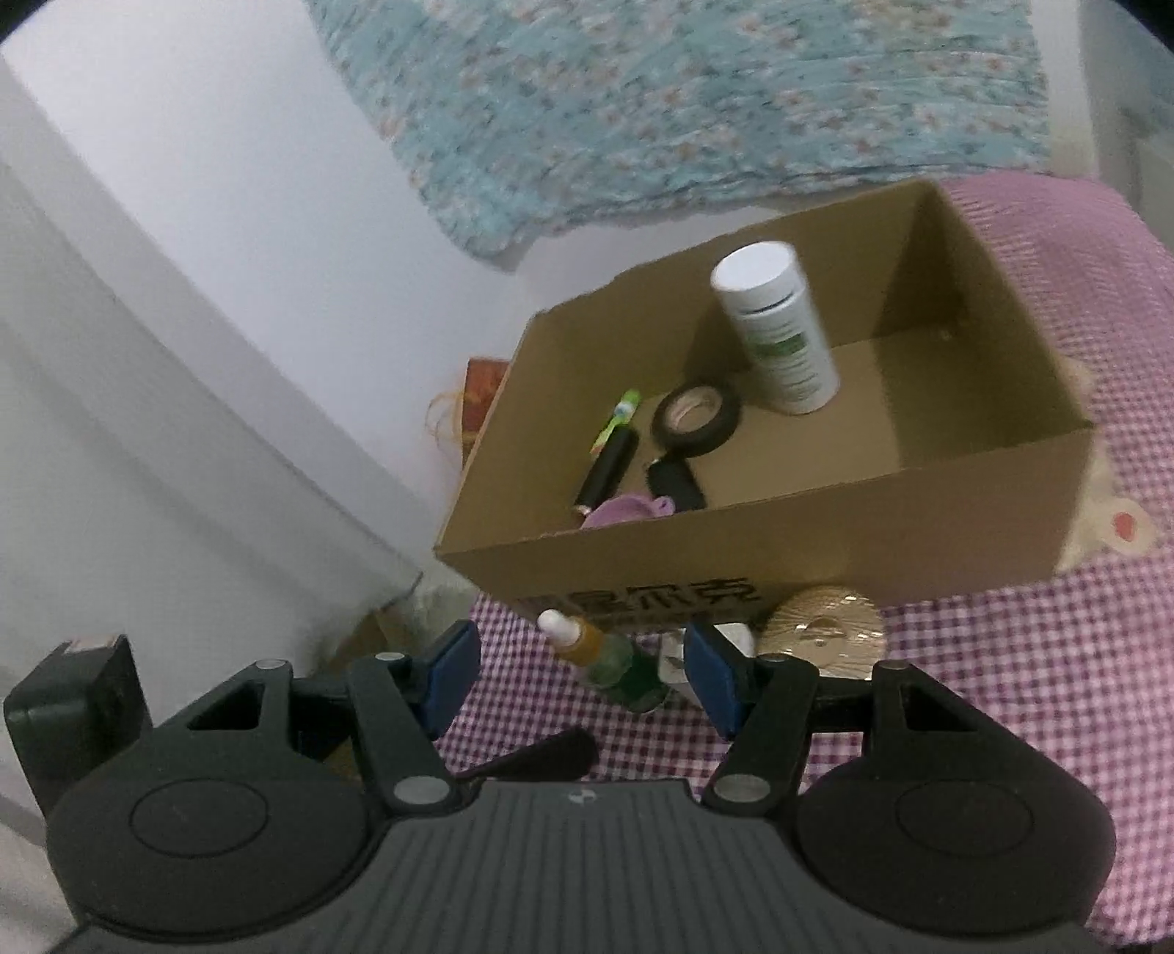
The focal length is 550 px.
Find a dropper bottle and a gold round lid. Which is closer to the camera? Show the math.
Dropper bottle: pixel (602, 654), depth ≈ 23.4 cm
Gold round lid: pixel (825, 635), depth ≈ 20.3 cm
Compare the depths: 20.3 < 23.4
Closer to the camera: gold round lid
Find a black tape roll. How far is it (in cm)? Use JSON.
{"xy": [697, 419], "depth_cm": 37.2}
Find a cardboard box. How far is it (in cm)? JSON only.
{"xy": [807, 544], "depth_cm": 20.0}
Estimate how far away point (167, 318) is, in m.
0.669
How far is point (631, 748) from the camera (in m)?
0.260
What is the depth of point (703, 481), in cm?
33.9
